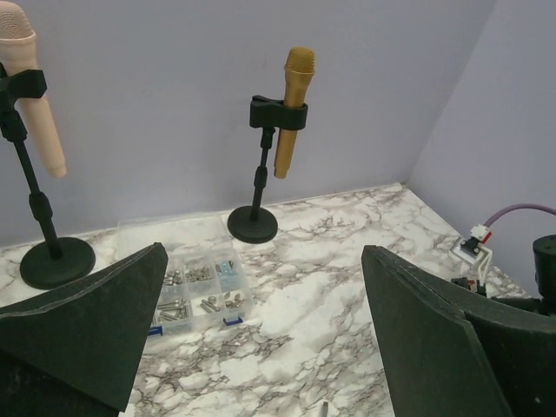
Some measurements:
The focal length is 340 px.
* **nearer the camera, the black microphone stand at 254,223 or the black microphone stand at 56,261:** The black microphone stand at 56,261.
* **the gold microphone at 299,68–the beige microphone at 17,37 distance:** 358 mm.
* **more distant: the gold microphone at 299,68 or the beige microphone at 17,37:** The gold microphone.
